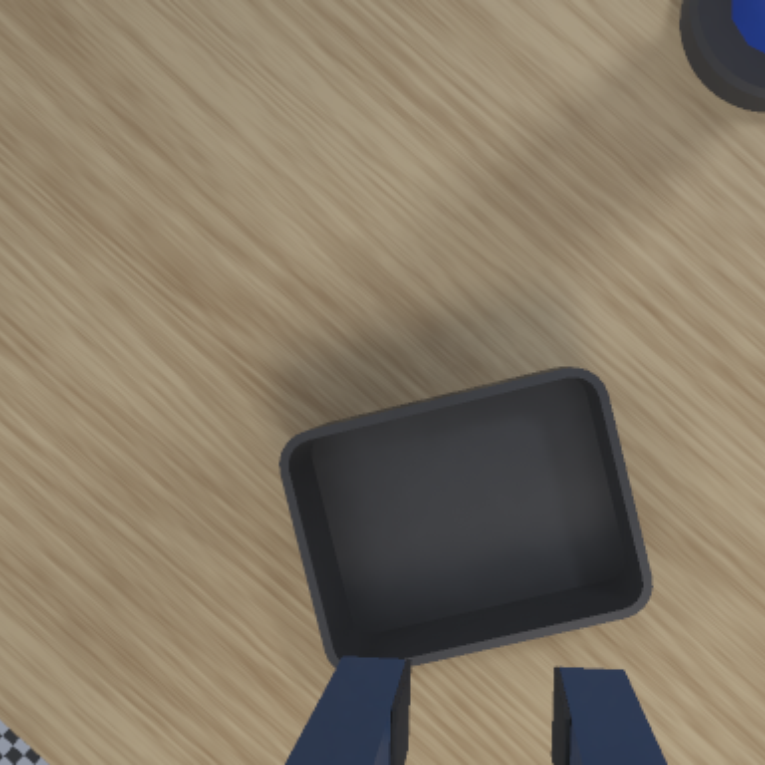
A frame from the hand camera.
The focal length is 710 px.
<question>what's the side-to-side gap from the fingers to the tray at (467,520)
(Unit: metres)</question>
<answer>left by 0.010m</answer>
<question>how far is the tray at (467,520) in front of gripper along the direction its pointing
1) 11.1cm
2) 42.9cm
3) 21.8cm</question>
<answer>3)</answer>
